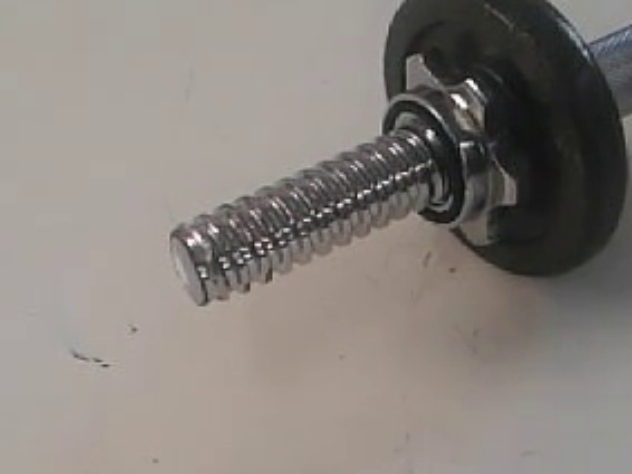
### What is the depth value of the point at (x=514, y=59) in metres? Digits only.
0.274

### The point at (x=63, y=48) is further than the point at (x=157, y=309) by how much in metres? Digits only.
0.127

### Q: distance between the point at (x=63, y=48) and the point at (x=514, y=59) in metres? Digits only.
0.234

### Compute the depth of the point at (x=30, y=280) in camera coordinates. [metres] Digits only.
0.334

### Quick one: depth of the point at (x=365, y=95) in metres? Digits only.
0.408

### Does the point at (x=557, y=193) appear closer to the camera than the point at (x=215, y=63) in this picture?
yes

### Estimate the distance that separates the point at (x=157, y=309) and the point at (x=557, y=193). [metres] Digits only.
0.120

### If I drew a straight line from the point at (x=30, y=280) to the point at (x=365, y=95), how long would it be in metres? Digits only.
0.145

